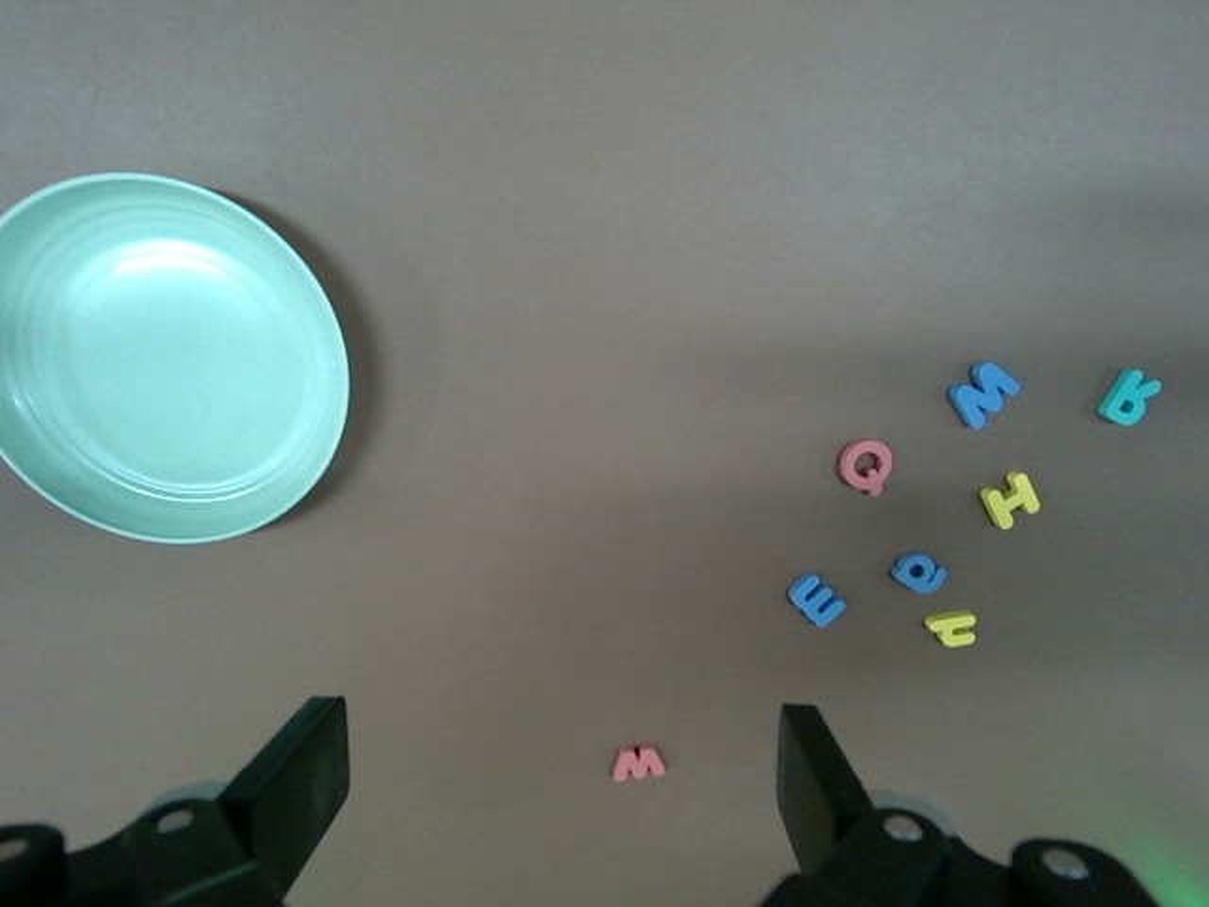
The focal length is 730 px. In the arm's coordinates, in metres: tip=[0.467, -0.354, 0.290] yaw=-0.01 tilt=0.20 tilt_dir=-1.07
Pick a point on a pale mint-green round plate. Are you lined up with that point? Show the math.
Pale mint-green round plate: pixel (174, 363)
Going straight down, the gripper lands at: (544, 439)
Error right in the image ≈ -0.206 m
Error up in the image ≈ 0.055 m
Image right, in the arm's axes = (cos(yaw), sin(yaw)) = (cos(-0.01), sin(-0.01)) = (1.000, -0.010)
Image up, in the arm's axes = (-sin(yaw), cos(yaw)) = (0.010, 1.000)
Move = error right × image right + error up × image up = -0.206 × (1.000, -0.010) + 0.055 × (0.010, 1.000) = (-0.205, 0.057) m
New position = tip + move = (0.467, -0.354) + (-0.205, 0.057) = (0.262, -0.297) m
Length of the move = √((-0.205)² + 0.057²) = 0.213 m
Lined up (within 0.02 m)? 0.213 ≥ 0.02, so no
